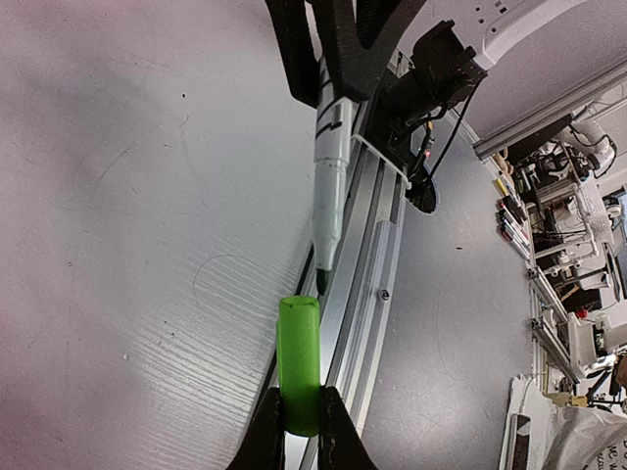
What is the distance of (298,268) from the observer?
27.2 centimetres

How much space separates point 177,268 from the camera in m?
0.21

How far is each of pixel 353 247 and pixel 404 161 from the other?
163 mm

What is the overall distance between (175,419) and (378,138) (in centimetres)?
35.5

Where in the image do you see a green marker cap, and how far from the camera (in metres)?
[299, 365], 0.084 metres

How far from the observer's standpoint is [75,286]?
0.548ft

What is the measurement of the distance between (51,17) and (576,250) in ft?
7.51

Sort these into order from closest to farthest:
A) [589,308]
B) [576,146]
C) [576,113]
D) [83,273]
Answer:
[83,273], [576,113], [576,146], [589,308]

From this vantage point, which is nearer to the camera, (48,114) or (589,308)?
(48,114)

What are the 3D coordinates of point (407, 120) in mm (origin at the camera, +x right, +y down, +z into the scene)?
(138, -146, 421)

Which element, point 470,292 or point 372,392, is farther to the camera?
point 470,292

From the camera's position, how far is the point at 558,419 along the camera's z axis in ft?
1.51

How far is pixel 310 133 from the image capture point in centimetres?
34.4

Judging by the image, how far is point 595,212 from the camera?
1166 mm

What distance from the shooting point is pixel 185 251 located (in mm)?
220

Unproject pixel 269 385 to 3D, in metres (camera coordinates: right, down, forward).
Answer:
(-0.025, 0.110, 0.217)

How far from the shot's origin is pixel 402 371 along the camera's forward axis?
28.3cm

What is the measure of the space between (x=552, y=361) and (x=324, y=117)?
2.658 feet
